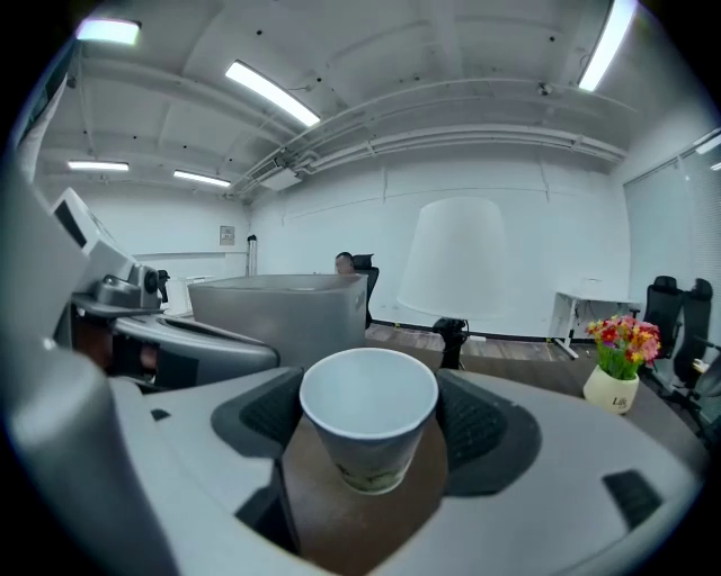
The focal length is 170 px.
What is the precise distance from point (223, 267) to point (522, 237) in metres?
6.313

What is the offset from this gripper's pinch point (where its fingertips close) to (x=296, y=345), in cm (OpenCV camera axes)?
(-9.0, 2.3, 10.1)

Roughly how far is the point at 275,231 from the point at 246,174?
1.476 m

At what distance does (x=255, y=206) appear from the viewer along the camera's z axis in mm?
4126

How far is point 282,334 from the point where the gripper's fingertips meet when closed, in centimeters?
14.9

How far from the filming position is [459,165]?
1958mm

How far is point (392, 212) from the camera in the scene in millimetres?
2486

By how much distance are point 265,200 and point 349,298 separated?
522.8cm

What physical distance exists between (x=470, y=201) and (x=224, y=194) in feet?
18.259

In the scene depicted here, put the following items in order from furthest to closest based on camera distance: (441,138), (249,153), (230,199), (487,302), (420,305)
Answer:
(230,199) → (249,153) → (441,138) → (420,305) → (487,302)

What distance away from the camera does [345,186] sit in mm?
2792

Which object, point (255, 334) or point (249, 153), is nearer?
point (255, 334)

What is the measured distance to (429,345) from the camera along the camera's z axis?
2004 mm

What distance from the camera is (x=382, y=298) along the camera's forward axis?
107.64 inches

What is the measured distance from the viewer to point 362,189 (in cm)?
266.0

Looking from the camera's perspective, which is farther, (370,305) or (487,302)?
(370,305)

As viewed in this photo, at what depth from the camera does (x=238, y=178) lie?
2969mm

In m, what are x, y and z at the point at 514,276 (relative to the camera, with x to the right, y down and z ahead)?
(1.898, -0.167, 1.839)

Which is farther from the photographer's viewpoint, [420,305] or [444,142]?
[444,142]

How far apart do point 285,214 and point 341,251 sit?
1.924 m

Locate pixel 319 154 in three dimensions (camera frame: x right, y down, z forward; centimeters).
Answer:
(-93.4, -246.2, 255.5)

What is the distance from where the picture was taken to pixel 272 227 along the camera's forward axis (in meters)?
3.822

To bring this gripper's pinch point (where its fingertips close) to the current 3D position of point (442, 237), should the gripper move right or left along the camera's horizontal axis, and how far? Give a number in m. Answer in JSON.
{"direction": "right", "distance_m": 0.106}

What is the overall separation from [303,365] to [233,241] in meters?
5.496

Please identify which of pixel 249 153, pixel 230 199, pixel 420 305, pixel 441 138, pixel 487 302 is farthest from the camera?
pixel 230 199

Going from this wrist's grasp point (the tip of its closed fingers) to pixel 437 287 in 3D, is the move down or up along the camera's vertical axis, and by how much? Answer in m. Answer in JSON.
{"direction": "up", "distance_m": 0.055}

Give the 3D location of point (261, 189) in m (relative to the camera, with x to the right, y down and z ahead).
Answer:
(-2.907, -2.667, 3.702)
